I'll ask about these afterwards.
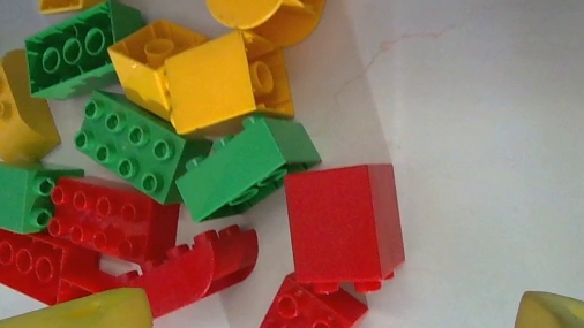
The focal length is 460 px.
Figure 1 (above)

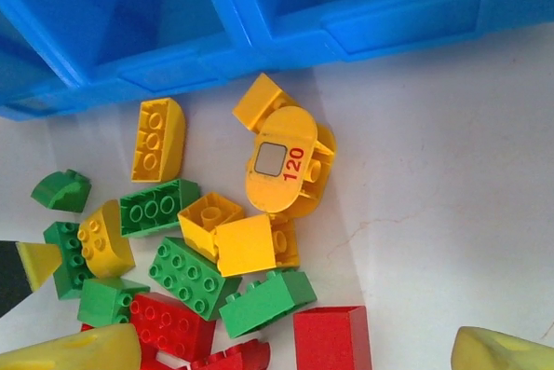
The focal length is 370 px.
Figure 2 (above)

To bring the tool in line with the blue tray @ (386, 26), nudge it right.
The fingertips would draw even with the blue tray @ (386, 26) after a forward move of 0.13 m.
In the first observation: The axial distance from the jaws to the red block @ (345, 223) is 0.06 m.
